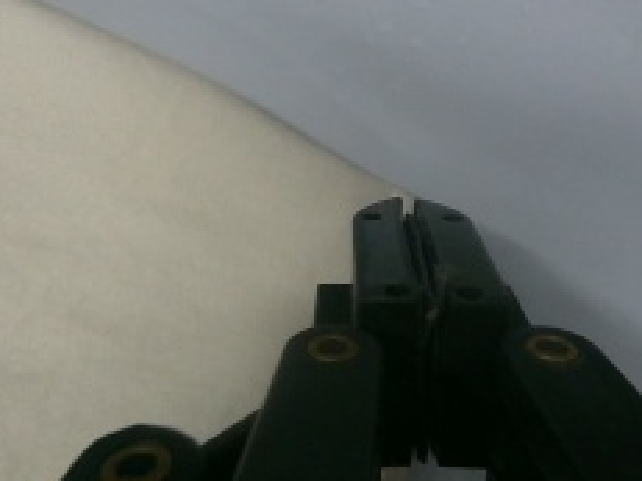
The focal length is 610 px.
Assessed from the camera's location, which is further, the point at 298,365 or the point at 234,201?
the point at 234,201

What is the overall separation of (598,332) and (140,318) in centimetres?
8.3

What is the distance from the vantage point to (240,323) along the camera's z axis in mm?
111

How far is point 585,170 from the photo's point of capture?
11.7 cm

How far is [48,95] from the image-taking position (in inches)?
5.16

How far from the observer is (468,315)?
76 millimetres

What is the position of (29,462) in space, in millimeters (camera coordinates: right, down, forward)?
(-49, 38, 105)

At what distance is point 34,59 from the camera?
0.442 feet

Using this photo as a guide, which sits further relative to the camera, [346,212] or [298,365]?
[346,212]

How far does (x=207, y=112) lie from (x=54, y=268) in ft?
0.14

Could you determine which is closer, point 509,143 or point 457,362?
point 457,362

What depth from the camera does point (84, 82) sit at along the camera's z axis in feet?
0.43

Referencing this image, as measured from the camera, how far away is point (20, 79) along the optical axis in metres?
0.13

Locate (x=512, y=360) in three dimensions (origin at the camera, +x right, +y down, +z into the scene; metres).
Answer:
(0.022, 0.014, 0.069)

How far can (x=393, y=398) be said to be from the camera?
0.08 metres

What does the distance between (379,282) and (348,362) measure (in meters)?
0.01

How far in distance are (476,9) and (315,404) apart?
0.341ft

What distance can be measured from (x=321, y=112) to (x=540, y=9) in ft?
0.18

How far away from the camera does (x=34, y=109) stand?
0.427ft

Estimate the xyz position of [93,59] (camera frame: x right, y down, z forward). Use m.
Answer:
(-0.050, -0.040, 0.134)
